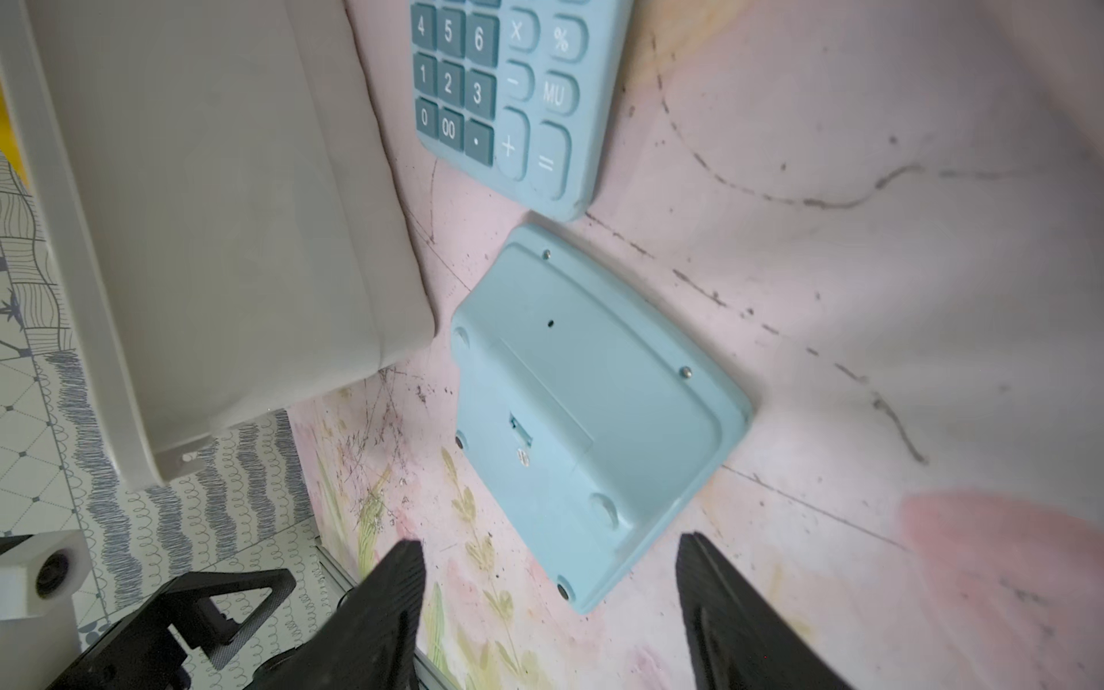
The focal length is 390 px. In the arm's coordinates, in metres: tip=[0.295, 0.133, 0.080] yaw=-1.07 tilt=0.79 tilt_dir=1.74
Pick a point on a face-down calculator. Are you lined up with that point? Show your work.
Face-down calculator: pixel (591, 411)
Where the gripper would land if it went straight down: (642, 480)
Gap right in the picture: about -0.023 m
Gap up in the picture: about 0.015 m
Picture right, in the arm's axes = (cos(yaw), sin(yaw)) = (cos(-1.07), sin(-1.07)) = (0.480, -0.877)
Picture up, in the arm's axes = (-sin(yaw), cos(yaw)) = (0.877, 0.480)
Move = gap right * picture right + gap up * picture up = -0.023 * (0.480, -0.877) + 0.015 * (0.877, 0.480) = (0.002, 0.027) m
New position = tip + move = (0.295, 0.133) + (0.002, 0.027) = (0.297, 0.160) m
Length of the move = sqrt(0.002^2 + 0.027^2) = 0.027 m
Lined up (within 0.02 m)? 0.027 >= 0.02, so no
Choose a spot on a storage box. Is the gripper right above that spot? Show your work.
Storage box: pixel (227, 209)
Where the gripper would land if it went straight down: (642, 480)
Gap right in the picture: about -0.164 m
Gap up in the picture: about 0.083 m
Picture right, in the arm's axes = (cos(yaw), sin(yaw)) = (cos(-1.07), sin(-1.07)) = (0.480, -0.877)
Picture up, in the arm's axes = (-sin(yaw), cos(yaw)) = (0.877, 0.480)
Move = gap right * picture right + gap up * picture up = -0.164 * (0.480, -0.877) + 0.083 * (0.877, 0.480) = (-0.006, 0.184) m
New position = tip + move = (0.295, 0.133) + (-0.006, 0.184) = (0.289, 0.317) m
Length of the move = sqrt((-0.006)^2 + 0.184^2) = 0.184 m
Lined up (within 0.02 m)? 0.184 >= 0.02, so no
